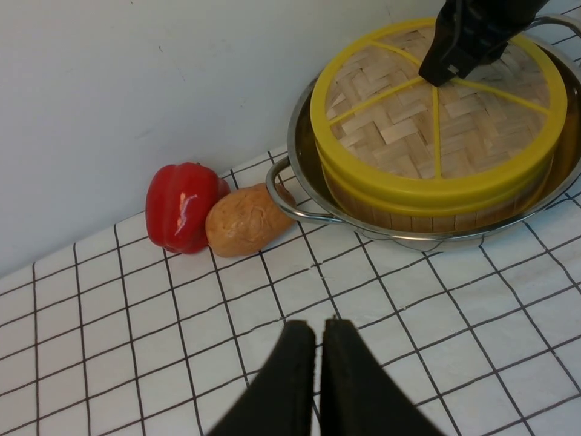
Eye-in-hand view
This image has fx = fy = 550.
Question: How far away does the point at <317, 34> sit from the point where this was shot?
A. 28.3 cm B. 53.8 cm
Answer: B.

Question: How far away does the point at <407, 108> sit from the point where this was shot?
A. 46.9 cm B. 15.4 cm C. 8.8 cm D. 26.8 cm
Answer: A.

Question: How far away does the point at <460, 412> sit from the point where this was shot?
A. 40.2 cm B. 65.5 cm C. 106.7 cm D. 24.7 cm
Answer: A.

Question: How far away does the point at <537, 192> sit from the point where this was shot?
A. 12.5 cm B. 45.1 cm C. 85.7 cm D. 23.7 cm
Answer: B.

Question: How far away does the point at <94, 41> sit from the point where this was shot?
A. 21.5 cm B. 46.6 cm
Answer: B.

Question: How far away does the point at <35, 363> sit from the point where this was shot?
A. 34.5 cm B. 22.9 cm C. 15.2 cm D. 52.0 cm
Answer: D.

